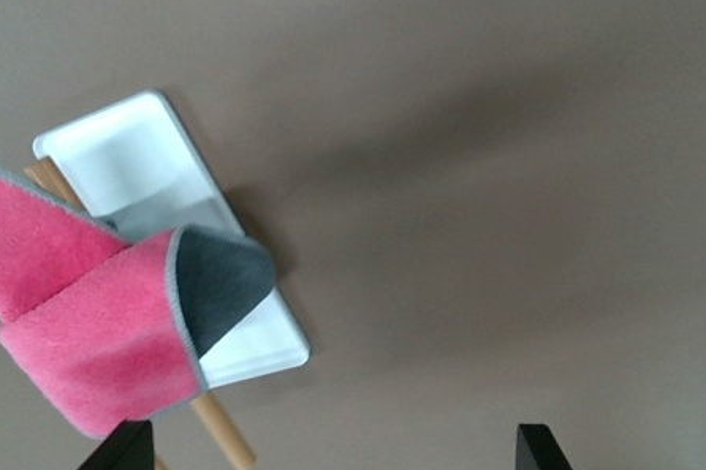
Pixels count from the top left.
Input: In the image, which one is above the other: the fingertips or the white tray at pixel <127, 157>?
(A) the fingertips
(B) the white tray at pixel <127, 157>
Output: (B) the white tray at pixel <127, 157>
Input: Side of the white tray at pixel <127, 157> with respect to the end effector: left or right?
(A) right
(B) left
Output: (B) left
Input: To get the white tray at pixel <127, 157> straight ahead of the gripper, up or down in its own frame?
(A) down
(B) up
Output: (B) up
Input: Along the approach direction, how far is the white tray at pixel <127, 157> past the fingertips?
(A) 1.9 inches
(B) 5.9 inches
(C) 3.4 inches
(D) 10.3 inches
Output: (D) 10.3 inches
